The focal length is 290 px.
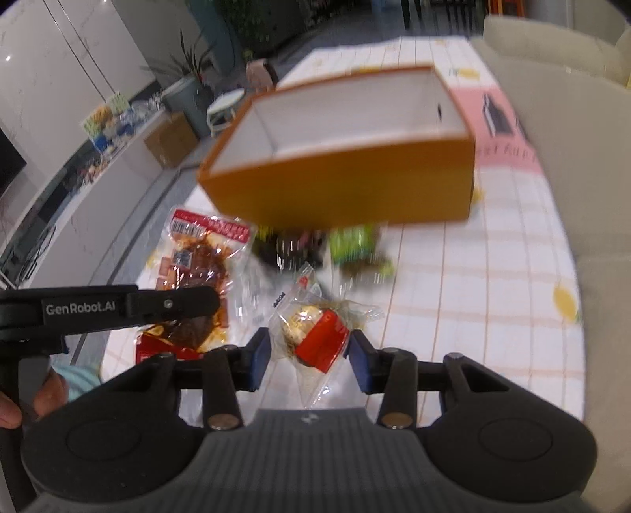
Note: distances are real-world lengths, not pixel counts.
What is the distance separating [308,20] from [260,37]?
57.50 inches

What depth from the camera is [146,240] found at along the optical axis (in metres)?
1.212

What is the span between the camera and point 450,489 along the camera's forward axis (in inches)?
1.36

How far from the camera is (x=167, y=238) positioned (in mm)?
192

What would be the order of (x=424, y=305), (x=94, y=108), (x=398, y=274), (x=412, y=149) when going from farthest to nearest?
(x=94, y=108) → (x=398, y=274) → (x=424, y=305) → (x=412, y=149)

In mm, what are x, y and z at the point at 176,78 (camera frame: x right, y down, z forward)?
(-1013, -1414, 1718)

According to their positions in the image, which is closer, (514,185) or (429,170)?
(429,170)

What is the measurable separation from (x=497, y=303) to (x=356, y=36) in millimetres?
3197

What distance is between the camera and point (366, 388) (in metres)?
0.094

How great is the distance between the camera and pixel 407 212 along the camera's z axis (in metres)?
0.301

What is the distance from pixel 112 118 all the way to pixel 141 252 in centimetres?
95.7

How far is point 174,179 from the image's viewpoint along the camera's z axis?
1460 millimetres

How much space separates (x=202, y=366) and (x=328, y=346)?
63 mm

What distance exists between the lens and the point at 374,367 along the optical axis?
0.094 metres

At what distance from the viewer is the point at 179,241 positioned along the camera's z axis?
0.193 metres

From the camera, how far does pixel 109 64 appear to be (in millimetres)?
1235

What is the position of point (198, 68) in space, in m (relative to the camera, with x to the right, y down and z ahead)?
(-0.799, -1.404, 1.632)

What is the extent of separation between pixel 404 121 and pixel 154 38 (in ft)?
7.364

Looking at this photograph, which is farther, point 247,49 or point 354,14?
point 354,14

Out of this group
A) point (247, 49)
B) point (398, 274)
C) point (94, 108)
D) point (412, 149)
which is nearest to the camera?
point (412, 149)

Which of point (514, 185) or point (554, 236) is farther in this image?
point (514, 185)

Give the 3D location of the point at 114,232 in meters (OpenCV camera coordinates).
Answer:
(-1.080, -0.188, 1.352)

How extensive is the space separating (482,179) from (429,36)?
108.01 inches
